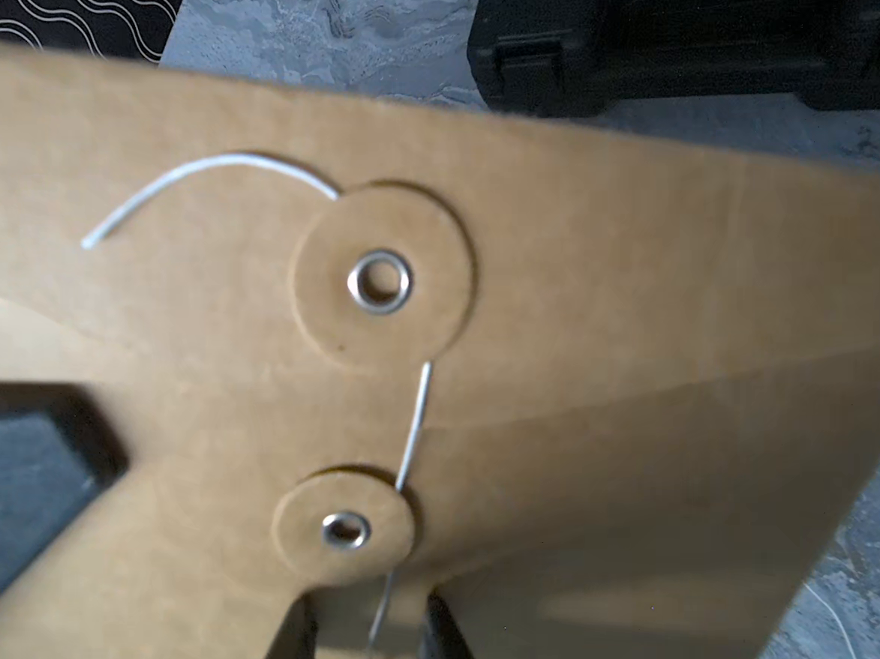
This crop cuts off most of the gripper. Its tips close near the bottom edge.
How far in front of the tool tip does the black plastic tool case at pixel (859, 3) sit along the approach axis, ignoring sideways offset?
In the gripper's forward direction, the gap from the tips to the black plastic tool case at pixel (859, 3) measures 0.171 meters.
What horizontal-and-vertical displacement aligns the gripper with the black plastic tool case at pixel (859, 3)?
The end effector points straight at the black plastic tool case at pixel (859, 3) after shifting 0.191 meters right and 0.111 meters up.
